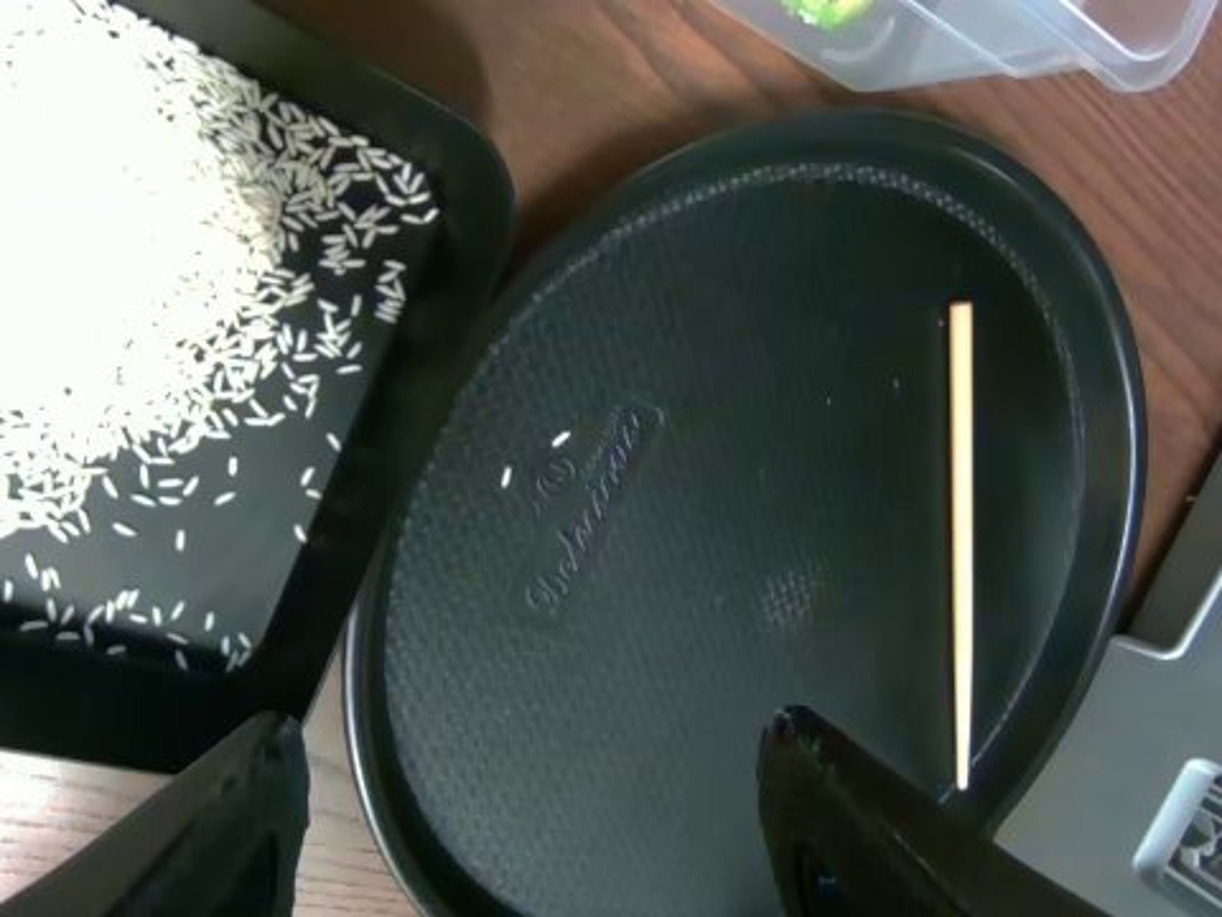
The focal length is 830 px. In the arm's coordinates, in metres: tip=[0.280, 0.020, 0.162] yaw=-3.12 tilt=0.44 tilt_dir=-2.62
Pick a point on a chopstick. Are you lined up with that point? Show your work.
Chopstick: at (963, 421)
Where the gripper would land: (315, 442)
Gap right in the picture ~ 0.263 m
Gap up in the picture ~ -0.010 m (measured parallel to the ground, though from here the point appears above the landing spot)
Picture right, in the arm's axes = (cos(yaw), sin(yaw)) = (cos(-3.12), sin(-3.12)) = (-1.000, -0.022)
Picture up, in the arm's axes = (-sin(yaw), cos(yaw)) = (0.022, -1.000)
Move = gap right * picture right + gap up * picture up = 0.263 * (-1.000, -0.022) + (-0.010) * (0.022, -1.000) = (-0.263, 0.004) m
New position = tip + move = (0.280, 0.020) + (-0.263, 0.004) = (0.017, 0.024) m
Distance to move = sqrt((-0.263)**2 + 0.004**2) = 0.263 m
Lined up (within 0.02 m)? 0.263 >= 0.02, so no
